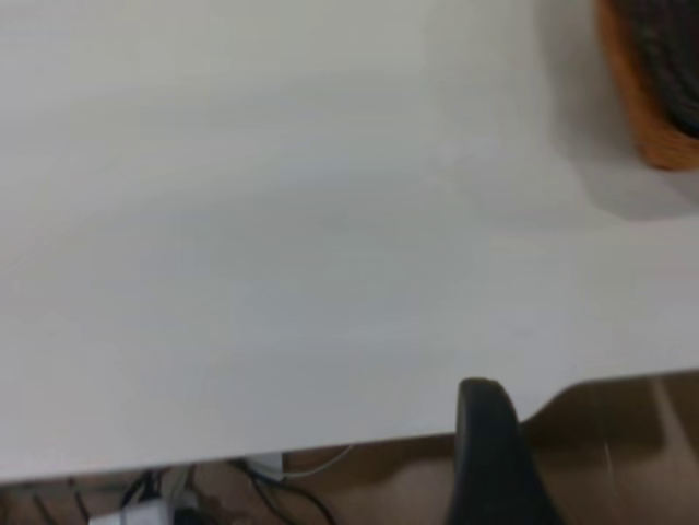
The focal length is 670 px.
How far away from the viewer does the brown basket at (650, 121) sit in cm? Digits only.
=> 43.5
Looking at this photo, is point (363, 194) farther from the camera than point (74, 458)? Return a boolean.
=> true
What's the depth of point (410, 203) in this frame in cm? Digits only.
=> 48.4
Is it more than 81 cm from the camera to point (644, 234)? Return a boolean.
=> false
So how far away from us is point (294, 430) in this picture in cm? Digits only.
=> 42.7
